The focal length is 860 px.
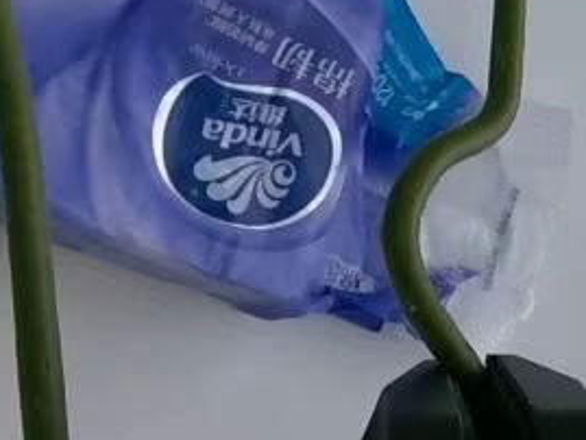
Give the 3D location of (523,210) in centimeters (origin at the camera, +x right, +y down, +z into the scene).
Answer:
(18.3, -0.8, 67.2)

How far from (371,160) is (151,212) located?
19.2cm

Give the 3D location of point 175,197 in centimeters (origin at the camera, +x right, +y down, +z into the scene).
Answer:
(-6.8, -1.3, 53.4)

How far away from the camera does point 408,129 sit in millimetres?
653

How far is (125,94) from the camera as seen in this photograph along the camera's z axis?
1.713ft

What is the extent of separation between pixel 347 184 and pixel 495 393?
550 mm

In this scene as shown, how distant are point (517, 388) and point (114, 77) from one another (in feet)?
1.53

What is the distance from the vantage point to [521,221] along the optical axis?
670mm

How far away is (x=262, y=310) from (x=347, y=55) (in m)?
0.18

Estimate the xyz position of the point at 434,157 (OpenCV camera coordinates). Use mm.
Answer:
(18, -8, 109)

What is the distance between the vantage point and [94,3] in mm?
518

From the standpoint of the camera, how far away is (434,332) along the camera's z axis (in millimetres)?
94

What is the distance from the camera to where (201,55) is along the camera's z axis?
55.1 centimetres

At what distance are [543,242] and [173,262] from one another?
0.30m

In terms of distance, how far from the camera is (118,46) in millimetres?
523

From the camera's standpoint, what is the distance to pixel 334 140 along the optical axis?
595 mm

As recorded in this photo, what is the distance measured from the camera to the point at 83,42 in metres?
0.51
